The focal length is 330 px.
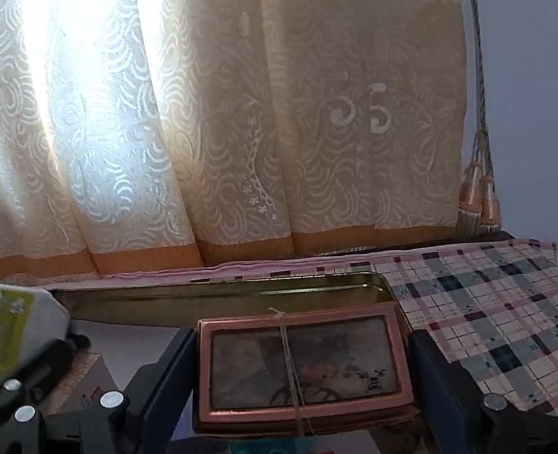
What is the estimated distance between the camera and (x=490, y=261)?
317mm

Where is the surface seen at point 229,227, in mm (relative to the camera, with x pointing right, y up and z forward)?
(-53, 0, 356)

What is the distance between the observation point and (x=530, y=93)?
35.9 cm

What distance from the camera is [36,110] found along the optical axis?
28.0cm

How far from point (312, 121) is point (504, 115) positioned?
0.295 meters

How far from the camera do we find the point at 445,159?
33.4 centimetres

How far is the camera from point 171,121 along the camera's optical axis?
31.2 centimetres

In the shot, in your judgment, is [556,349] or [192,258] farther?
[192,258]

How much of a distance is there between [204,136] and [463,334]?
0.299 meters

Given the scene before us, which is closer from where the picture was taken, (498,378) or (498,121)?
(498,378)

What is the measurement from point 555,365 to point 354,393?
209 mm

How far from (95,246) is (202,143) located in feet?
0.612

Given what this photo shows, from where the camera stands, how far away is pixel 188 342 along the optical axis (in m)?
0.104

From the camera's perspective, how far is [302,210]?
1.162 ft

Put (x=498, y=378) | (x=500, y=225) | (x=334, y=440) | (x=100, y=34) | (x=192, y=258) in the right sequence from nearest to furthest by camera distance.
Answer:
(x=334, y=440) < (x=498, y=378) < (x=100, y=34) < (x=192, y=258) < (x=500, y=225)

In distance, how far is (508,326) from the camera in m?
0.221

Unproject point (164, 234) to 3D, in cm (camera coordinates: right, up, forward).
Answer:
(-12.8, -0.7, 35.3)

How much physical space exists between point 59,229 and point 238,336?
0.349 metres

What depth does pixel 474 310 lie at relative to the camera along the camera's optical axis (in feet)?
0.817

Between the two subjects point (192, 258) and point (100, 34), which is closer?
point (100, 34)

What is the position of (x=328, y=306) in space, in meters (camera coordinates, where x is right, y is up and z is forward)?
(0.037, -0.061, 0.246)

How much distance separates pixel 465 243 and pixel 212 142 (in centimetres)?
31.4

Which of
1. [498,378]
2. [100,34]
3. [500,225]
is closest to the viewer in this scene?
[498,378]
